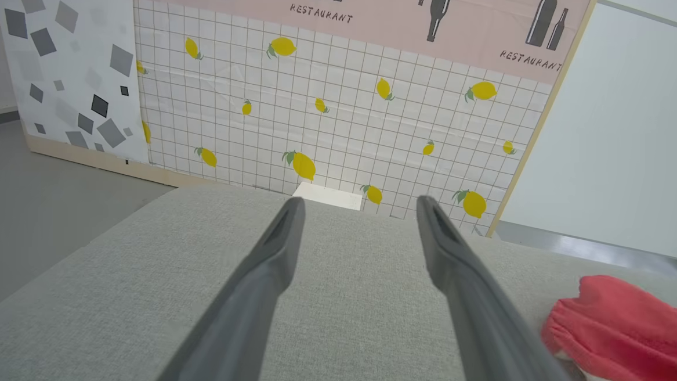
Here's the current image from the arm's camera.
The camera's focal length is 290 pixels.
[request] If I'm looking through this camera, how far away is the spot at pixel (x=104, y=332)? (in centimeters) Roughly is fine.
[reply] 22
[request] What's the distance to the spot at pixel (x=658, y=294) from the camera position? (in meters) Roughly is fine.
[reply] 0.37
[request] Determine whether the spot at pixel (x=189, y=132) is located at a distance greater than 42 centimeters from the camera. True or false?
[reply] true
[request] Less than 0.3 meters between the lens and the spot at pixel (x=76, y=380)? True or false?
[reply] true
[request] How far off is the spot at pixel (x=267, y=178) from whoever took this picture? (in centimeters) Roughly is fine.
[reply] 101
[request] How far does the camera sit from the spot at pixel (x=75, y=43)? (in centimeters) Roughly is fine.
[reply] 90
